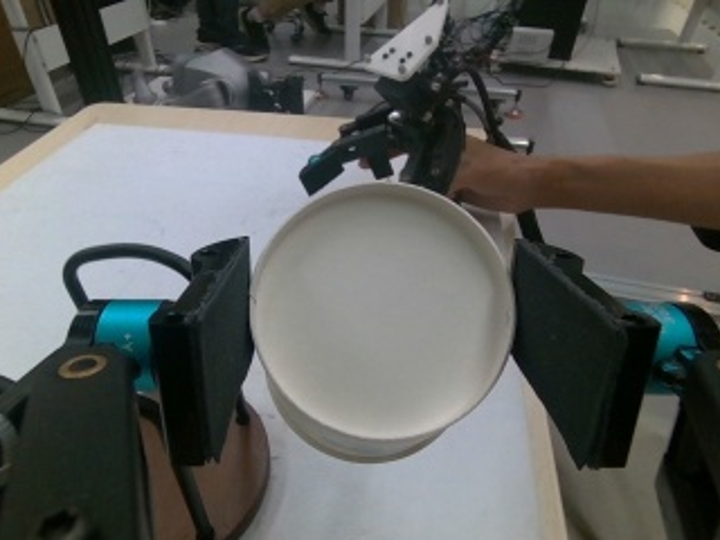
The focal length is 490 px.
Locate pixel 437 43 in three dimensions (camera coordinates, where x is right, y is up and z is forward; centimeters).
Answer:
(5.4, 15.9, 34.5)

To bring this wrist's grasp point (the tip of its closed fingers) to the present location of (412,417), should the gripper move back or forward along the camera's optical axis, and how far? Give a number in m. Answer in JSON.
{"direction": "back", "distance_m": 0.020}

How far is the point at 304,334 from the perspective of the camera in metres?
0.098

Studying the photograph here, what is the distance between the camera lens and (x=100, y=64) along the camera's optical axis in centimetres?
121.8

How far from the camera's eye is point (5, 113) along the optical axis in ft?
6.413

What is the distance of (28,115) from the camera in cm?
193.4

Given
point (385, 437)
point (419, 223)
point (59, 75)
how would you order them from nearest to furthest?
1. point (385, 437)
2. point (419, 223)
3. point (59, 75)

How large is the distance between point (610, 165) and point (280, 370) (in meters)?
0.393

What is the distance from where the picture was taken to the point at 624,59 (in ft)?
10.244

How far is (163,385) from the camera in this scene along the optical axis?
78 millimetres

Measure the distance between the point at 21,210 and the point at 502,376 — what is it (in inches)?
18.06

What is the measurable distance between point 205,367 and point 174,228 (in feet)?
1.292

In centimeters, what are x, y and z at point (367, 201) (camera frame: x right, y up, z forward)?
(0.2, 1.5, 11.0)

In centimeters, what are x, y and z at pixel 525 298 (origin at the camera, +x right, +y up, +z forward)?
(3.4, -0.6, 10.4)

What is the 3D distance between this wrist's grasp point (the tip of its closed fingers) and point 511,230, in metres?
0.376

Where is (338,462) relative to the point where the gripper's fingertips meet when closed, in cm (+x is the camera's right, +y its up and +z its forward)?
(-1.7, -10.0, 15.9)

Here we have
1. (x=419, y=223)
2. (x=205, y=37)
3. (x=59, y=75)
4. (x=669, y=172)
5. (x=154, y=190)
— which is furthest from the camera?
(x=205, y=37)

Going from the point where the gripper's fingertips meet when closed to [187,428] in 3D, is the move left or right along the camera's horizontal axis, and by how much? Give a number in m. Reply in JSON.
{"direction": "left", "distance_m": 0.033}

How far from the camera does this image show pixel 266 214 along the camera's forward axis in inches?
18.22

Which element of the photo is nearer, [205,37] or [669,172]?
[669,172]

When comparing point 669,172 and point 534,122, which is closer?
point 669,172

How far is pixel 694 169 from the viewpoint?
1.278 ft

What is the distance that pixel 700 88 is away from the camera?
278.0 cm

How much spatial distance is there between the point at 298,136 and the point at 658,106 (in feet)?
8.523

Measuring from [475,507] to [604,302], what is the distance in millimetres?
214

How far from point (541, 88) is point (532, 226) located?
99.80 inches

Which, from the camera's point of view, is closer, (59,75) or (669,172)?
(669,172)
